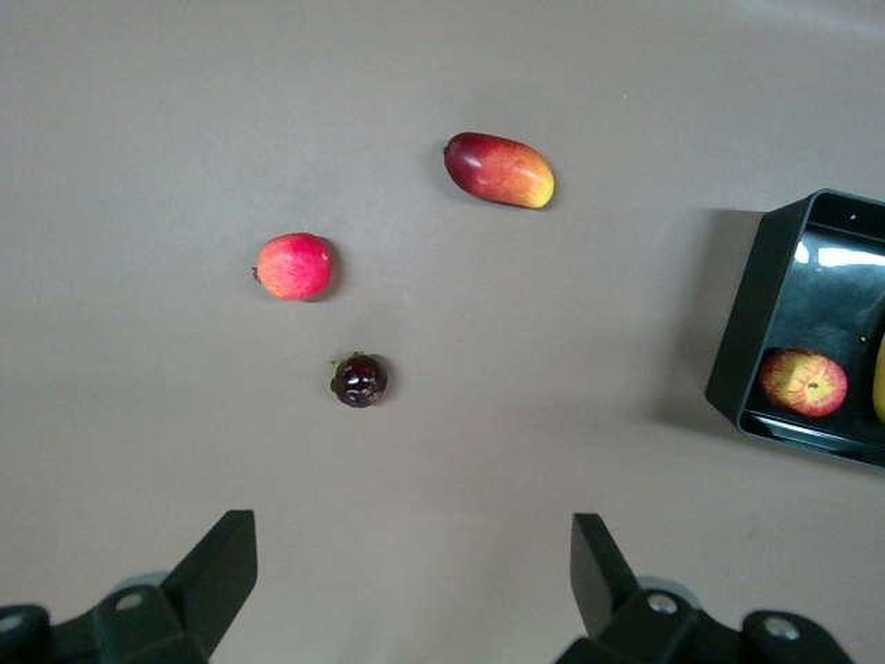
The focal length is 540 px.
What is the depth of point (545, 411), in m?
0.633
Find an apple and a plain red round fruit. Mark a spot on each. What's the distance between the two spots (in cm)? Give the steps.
Apple: at (799, 381), depth ≈ 54.4 cm
Plain red round fruit: at (293, 269), depth ≈ 56.2 cm
Gap in the image plane ≈ 53.5 cm
Depth gap = 56.2 - 54.4 = 1.8 cm
Total distance = √(gap in the image plane² + depth gap²) = √(53.5² + 1.8²) = 53.5 cm
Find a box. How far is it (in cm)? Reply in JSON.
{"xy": [812, 284], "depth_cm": 59.5}
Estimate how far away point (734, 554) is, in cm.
64.0
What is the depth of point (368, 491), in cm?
66.2
